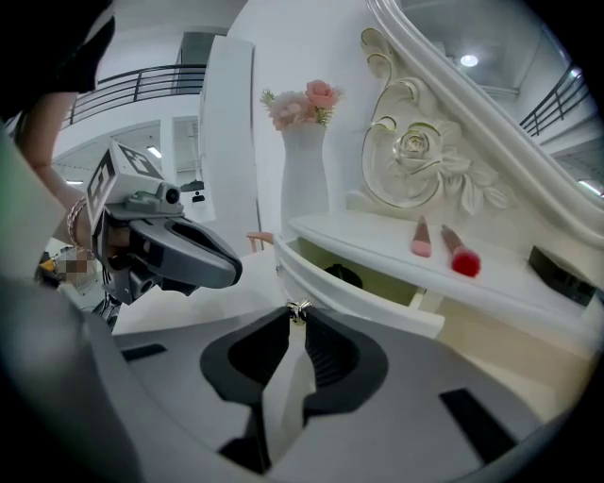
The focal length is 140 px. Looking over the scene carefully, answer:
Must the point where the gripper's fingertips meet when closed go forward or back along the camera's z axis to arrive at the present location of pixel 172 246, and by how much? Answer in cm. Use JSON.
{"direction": "back", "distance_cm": 2.0}

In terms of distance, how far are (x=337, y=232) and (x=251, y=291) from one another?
153mm

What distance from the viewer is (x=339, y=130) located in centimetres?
28.2

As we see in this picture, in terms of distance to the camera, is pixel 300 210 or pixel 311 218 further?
pixel 300 210

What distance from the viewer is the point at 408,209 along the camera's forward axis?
0.166 metres

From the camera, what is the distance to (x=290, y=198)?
0.783 ft

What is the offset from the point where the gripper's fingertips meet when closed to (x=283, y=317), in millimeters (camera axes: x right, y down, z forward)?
(-6, 3, -12)

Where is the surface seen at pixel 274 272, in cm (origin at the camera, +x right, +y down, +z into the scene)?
(-4.8, 5.7, 24.3)

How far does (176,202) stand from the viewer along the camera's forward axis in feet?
0.426

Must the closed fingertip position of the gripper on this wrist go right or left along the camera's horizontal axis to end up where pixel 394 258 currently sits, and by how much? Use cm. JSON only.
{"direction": "right", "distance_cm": 7.0}

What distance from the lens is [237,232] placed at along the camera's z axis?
78.6cm

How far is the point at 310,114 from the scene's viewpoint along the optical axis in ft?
0.562

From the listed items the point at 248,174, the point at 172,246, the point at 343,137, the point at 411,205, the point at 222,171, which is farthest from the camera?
the point at 248,174

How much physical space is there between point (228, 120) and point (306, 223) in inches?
31.90

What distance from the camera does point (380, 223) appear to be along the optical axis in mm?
166

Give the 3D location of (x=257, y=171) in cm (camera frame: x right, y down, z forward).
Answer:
(-24.7, -37.9, 73.0)

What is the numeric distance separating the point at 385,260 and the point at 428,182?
14.0cm

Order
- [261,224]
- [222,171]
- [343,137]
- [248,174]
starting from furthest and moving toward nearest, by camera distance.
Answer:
[261,224] > [248,174] > [222,171] > [343,137]

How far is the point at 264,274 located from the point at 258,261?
0.048 metres

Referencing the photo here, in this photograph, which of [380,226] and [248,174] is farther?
[248,174]

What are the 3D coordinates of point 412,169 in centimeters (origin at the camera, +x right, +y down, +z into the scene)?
(13.7, -8.6, 13.9)

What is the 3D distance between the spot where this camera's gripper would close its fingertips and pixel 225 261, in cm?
6.8

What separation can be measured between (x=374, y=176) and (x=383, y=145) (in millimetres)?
48

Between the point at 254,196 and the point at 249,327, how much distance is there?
32.21 inches

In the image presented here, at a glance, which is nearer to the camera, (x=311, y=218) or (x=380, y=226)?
(x=380, y=226)

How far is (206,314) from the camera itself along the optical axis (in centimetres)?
15.8

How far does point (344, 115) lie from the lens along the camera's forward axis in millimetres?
256
